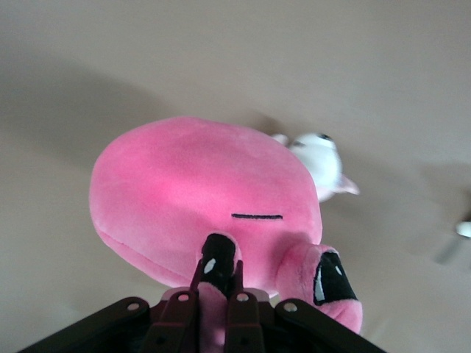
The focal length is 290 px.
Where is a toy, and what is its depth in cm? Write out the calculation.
Location: (316, 150)
Opposite edges: (305, 135), (338, 193)
Size in pixels = sqrt((338 - 305)**2 + (193 - 135)**2) = 67 px
Physical size ~ 10.5 cm
Distance from the camera = focal length * physical size / size in pixels = 290 * 10.5 / 67 = 45.4 cm
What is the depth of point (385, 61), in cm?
53.8
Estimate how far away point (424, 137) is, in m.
0.624
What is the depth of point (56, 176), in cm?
49.7
